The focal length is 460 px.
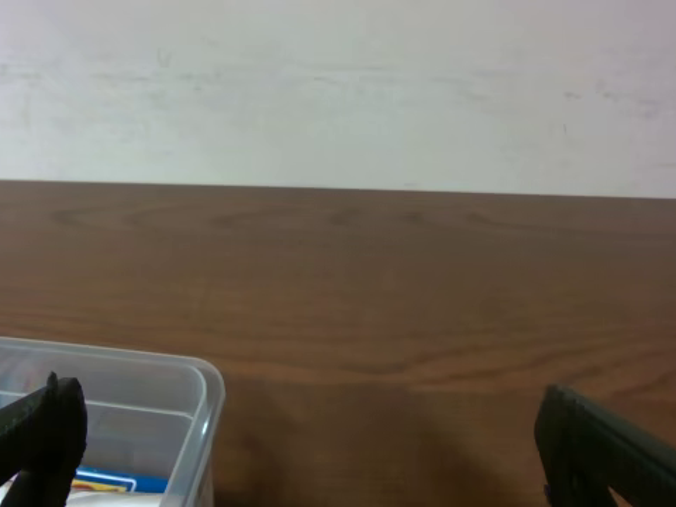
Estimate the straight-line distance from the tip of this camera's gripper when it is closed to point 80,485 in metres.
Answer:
0.183

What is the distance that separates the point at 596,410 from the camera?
83mm

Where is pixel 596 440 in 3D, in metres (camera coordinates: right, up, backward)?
(0.044, -0.032, -0.080)

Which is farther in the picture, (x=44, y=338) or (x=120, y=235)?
(x=120, y=235)

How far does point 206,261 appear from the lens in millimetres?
455

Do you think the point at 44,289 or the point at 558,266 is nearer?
the point at 44,289

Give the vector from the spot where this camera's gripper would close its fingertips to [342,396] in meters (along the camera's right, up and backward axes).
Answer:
(0.009, -0.063, -0.219)

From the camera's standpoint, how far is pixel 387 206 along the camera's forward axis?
578 mm

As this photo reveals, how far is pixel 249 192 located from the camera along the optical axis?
60.3 cm

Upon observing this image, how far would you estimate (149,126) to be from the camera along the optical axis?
1.886ft

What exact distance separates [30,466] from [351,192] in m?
0.553

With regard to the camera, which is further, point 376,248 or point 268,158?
point 268,158

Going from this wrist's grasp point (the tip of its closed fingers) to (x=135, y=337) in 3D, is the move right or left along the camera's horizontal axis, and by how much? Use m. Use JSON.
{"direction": "left", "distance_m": 0.155}

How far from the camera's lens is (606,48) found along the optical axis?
53.3 cm

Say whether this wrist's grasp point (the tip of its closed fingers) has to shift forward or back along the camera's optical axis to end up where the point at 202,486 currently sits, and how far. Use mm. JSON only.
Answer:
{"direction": "forward", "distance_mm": 97}

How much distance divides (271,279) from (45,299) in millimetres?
201

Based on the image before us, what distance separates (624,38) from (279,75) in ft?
1.290

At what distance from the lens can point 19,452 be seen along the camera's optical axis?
7.2cm

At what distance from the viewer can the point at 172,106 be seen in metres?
0.562

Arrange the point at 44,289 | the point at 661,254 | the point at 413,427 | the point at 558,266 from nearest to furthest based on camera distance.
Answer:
the point at 413,427
the point at 44,289
the point at 558,266
the point at 661,254

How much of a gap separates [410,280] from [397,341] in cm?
8.9

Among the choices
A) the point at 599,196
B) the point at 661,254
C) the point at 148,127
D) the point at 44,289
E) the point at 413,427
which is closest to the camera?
the point at 413,427

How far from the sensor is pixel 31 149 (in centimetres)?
59.1

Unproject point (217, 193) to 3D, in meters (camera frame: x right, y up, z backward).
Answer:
(-0.160, 0.079, -0.595)

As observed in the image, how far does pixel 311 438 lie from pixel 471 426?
10.2cm

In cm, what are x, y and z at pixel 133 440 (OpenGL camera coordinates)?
(-11.4, -10.3, -24.6)

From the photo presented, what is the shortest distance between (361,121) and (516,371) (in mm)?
356
